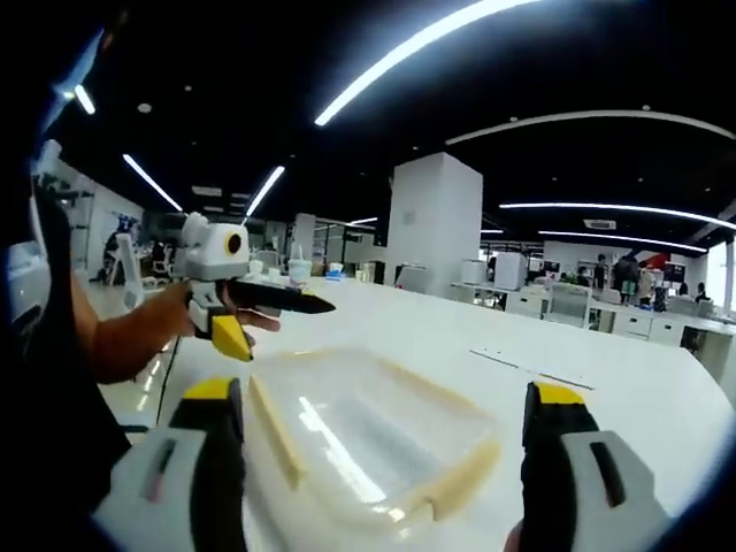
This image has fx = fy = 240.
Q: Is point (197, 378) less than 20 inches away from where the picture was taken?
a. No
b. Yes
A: b
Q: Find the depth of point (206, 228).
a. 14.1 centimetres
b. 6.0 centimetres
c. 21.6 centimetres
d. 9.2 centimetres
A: c
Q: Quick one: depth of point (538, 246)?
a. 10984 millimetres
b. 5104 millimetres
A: b
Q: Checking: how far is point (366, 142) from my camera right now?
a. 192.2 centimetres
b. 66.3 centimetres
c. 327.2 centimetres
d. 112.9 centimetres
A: c
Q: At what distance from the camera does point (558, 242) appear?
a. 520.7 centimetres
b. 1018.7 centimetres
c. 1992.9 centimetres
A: a
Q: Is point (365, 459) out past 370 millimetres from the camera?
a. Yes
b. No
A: b
